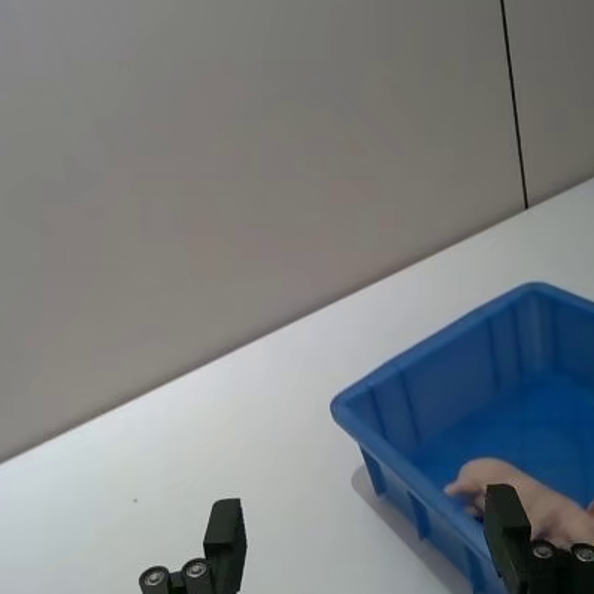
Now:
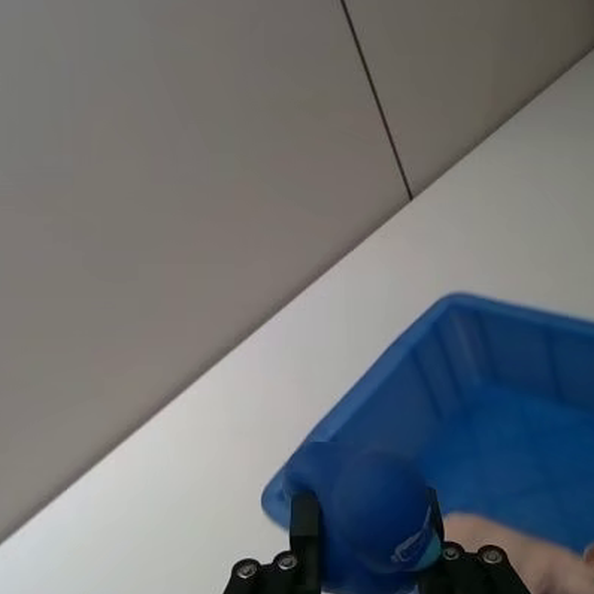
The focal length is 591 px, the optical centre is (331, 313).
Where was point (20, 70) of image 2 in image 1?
[220, 28]
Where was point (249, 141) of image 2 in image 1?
[391, 123]
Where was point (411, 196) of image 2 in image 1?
[527, 205]
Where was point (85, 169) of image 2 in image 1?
[251, 118]
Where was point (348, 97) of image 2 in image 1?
[488, 102]
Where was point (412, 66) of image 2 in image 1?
[556, 85]
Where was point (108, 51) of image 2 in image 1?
[291, 24]
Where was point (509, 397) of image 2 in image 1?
[566, 386]
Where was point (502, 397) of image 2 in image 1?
[559, 384]
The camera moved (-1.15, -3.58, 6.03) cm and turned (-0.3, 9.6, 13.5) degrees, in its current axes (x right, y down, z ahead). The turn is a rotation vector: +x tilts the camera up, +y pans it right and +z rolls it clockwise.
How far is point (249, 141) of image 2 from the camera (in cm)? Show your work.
Match in image 1: (391, 123)
Lens distortion: small
Without the rotation = (391, 123) rotated by (0.3, -9.6, -13.5) degrees = (246, 122)
Shift in y = 122 - 141 = -19 px
Pixels from centre = 122 - 313 = -191 px
Depth = (focal length × move down - pixels from centre × move ahead) / shift = (591 × (-3.58) - (-191) × 6.03) / (-19) = (-2115.78 - (-1151.73)) / (-19) = -964.05 / (-19) = 50.7 cm
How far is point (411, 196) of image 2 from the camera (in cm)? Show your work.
Match in image 1: (527, 205)
Lens distortion: small
Without the rotation = (527, 205) rotated by (0.3, -9.6, -13.5) degrees = (394, 176)
Shift in y = 176 - 196 = -20 px
Pixels from centre = 176 - 313 = -137 px
Depth = (focal length × move down - pixels from centre × move ahead) / shift = (591 × (-3.58) - (-137) × 6.03) / (-20) = (-2115.78 - (-826.11)) / (-20) = -1289.67 / (-20) = 64.5 cm
